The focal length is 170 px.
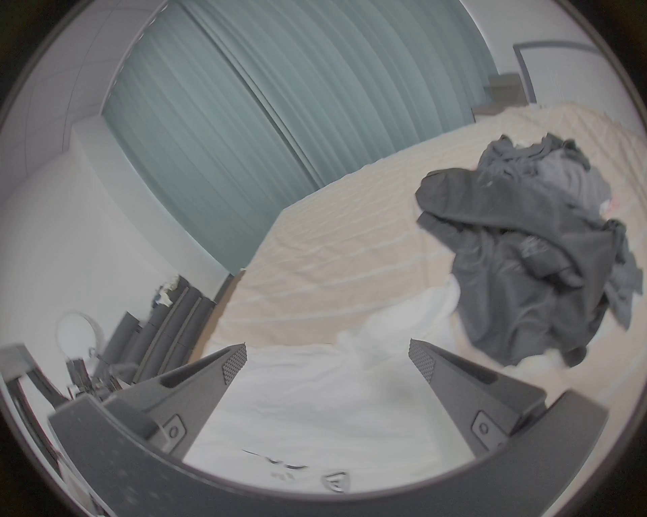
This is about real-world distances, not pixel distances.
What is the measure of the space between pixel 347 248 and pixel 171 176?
6.423ft

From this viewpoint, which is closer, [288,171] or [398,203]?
[398,203]

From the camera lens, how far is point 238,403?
0.259m

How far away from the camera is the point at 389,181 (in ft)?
1.991

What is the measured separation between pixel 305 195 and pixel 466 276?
1.362 m

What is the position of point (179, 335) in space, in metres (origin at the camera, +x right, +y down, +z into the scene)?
(-1.425, 0.762, 1.336)

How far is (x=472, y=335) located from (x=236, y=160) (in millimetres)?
1676

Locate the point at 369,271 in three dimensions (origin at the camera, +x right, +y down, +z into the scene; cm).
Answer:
(9.4, 2.4, 34.5)

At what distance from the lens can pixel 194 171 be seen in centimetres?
128.7

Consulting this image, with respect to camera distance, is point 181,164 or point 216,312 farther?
point 216,312

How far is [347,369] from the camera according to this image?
8.59 inches

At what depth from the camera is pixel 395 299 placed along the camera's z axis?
26.3cm

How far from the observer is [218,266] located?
1.997m

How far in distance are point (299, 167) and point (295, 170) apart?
0.116ft

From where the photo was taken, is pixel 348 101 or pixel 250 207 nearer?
pixel 348 101

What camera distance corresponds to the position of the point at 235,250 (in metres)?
1.883

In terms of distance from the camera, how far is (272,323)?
384mm

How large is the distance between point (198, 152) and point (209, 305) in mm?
1575

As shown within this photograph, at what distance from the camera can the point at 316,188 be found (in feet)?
4.411

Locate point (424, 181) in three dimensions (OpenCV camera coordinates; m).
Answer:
(0.242, -0.185, 0.361)

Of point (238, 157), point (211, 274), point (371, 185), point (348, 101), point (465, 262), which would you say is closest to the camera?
point (465, 262)

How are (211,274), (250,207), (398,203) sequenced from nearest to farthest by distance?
(398,203)
(250,207)
(211,274)

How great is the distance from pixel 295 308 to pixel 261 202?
136.5 centimetres
